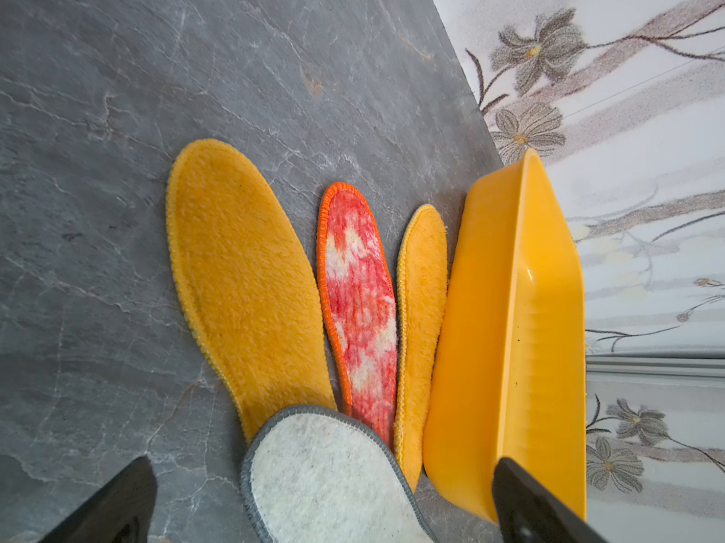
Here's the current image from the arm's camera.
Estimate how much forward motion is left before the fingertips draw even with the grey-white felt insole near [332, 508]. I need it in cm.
5
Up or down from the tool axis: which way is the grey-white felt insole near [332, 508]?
down
